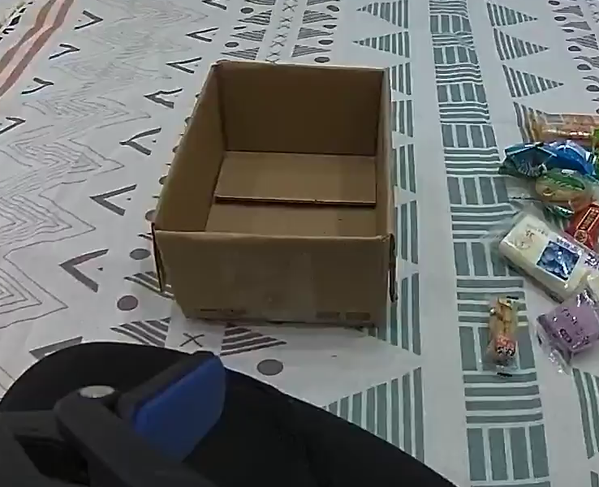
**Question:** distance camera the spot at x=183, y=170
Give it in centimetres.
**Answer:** 42.5 centimetres

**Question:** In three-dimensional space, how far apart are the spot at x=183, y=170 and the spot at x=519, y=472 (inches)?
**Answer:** 12.1 inches

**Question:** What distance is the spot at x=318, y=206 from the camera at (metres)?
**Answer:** 0.503 metres

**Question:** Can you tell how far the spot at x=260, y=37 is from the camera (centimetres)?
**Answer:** 73.3 centimetres

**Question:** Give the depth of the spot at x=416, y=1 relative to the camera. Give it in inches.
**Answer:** 30.5 inches

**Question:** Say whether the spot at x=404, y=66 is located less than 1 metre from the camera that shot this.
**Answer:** yes

